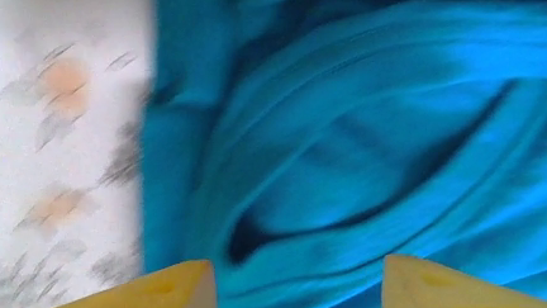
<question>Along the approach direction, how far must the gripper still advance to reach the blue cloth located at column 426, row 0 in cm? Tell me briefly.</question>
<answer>About 7.5 cm.</answer>
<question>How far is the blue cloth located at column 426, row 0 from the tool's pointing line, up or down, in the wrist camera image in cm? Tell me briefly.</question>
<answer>Around 3.5 cm up, I think.</answer>
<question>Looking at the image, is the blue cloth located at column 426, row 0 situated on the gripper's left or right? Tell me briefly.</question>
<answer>Right, no doubt.</answer>
